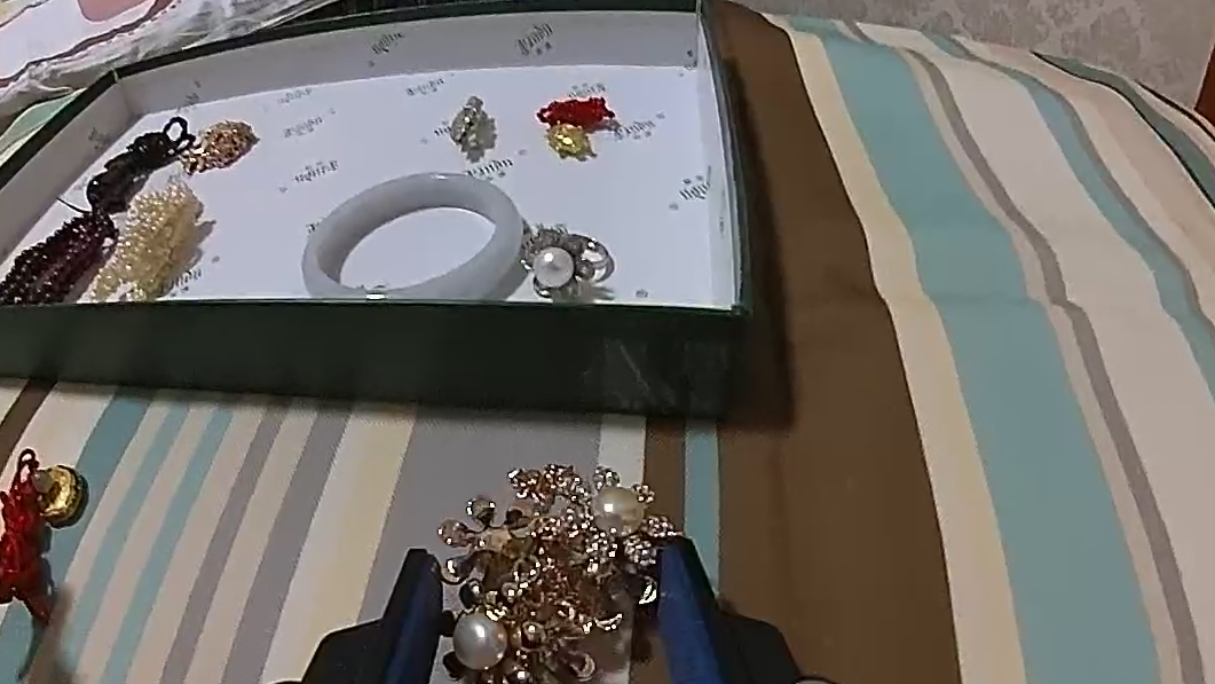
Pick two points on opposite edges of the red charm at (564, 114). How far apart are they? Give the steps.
Actual span ≈ 2.8 cm
Edge pixels: (537, 116), (612, 113)
Apparent span = √((612 − 537)² + (116 − 113)²) = 75 px
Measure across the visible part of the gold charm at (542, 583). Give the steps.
Actual span ≈ 4.3 cm
Edge pixels: (446, 653), (647, 509)
Apparent span = √((647 − 446)² + (653 − 509)²) = 247 px
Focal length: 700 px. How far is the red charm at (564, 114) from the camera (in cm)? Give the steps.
Depth = focal length × actual span ÷ apparent span = 700 × 2.8 ÷ 75 = 26.1 cm
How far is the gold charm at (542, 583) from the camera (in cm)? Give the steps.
Depth = focal length × actual span ÷ apparent span = 700 × 4.3 ÷ 247 = 12.2 cm
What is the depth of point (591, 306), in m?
0.139
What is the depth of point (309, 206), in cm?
24.3
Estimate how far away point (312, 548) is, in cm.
15.0
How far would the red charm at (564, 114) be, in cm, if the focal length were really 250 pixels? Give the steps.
Depth = focal length × actual span ÷ apparent span = 250 × 2.8 ÷ 75 = 9.3 cm
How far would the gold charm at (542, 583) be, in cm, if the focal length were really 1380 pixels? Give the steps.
Depth = focal length × actual span ÷ apparent span = 1380 × 4.3 ÷ 247 = 24.0 cm
